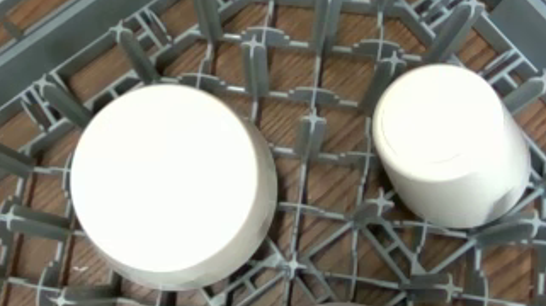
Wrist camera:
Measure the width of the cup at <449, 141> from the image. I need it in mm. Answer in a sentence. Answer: My estimate is 60 millimeters.
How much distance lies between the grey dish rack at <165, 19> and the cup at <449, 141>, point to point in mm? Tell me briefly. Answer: Roughly 227 millimeters in a straight line.
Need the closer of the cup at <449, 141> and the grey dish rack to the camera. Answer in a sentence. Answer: The cup sits closer.
